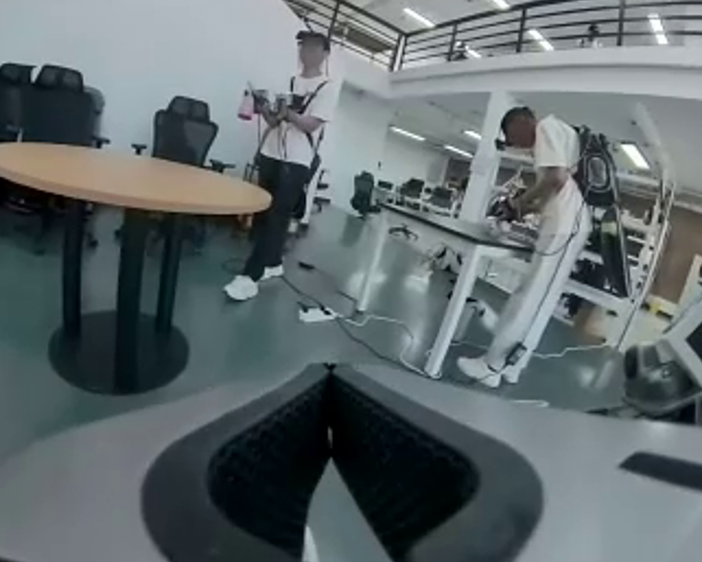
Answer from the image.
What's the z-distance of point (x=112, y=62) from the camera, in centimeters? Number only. 197.4
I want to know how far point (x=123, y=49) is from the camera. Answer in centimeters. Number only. 197.5
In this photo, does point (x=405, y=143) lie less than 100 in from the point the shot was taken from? no
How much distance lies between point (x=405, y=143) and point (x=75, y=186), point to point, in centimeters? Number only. 589.8
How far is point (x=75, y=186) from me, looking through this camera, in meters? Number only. 0.539
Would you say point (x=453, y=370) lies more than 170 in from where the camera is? no
